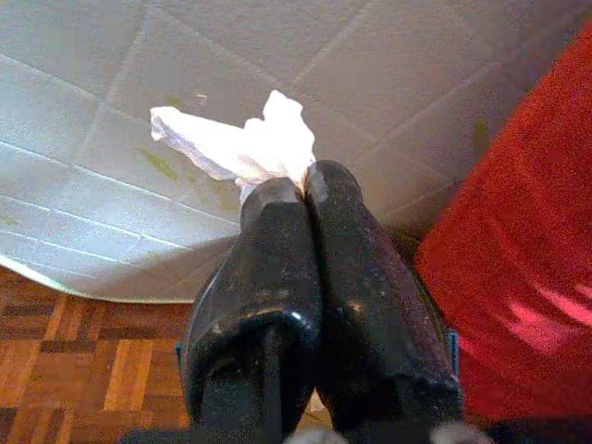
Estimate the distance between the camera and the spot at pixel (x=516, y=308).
11.2 inches
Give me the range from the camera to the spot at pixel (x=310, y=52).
9.6 inches
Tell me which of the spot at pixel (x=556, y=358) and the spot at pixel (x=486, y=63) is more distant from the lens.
The spot at pixel (x=556, y=358)
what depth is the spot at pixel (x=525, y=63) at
10.0 inches
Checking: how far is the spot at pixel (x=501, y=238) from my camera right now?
9.6 inches
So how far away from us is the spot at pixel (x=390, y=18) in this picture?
8.9 inches
